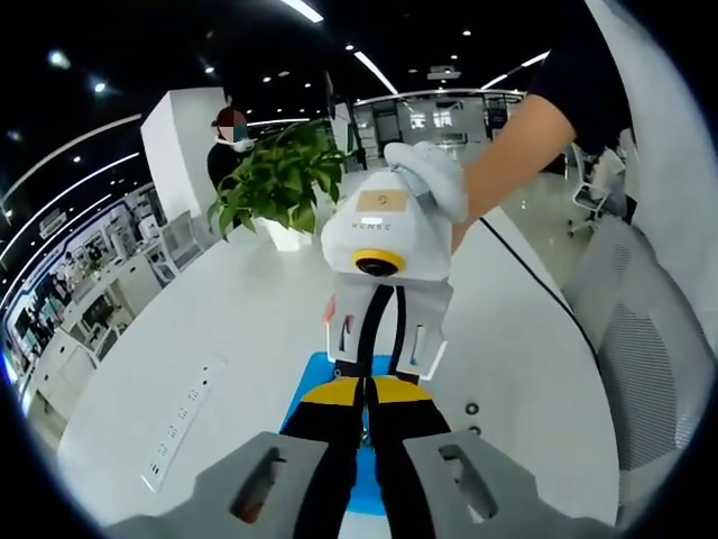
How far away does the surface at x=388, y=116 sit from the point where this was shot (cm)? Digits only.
495.8
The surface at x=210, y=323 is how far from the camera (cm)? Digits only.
44.0
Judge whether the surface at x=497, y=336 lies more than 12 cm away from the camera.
yes
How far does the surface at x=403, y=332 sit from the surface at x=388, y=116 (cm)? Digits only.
619.8
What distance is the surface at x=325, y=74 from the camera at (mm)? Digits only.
1276
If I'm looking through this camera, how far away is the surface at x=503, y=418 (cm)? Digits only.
18.7
